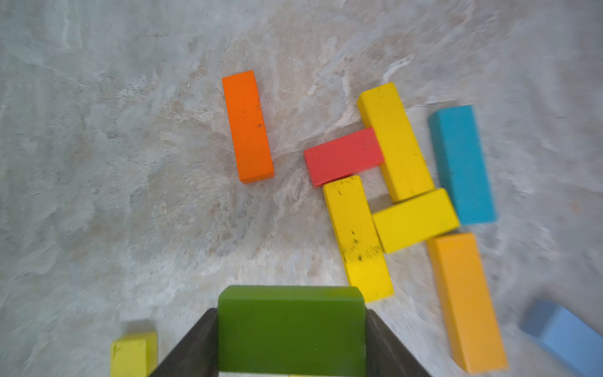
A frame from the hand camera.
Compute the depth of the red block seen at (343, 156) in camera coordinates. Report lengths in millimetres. 164
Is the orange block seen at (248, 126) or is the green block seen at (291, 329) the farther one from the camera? orange block
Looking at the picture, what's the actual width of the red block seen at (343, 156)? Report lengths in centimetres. 2.9
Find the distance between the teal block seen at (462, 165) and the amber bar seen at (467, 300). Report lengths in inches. 3.7
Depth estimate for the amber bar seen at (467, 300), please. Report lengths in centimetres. 15.0
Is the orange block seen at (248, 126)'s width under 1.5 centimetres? no
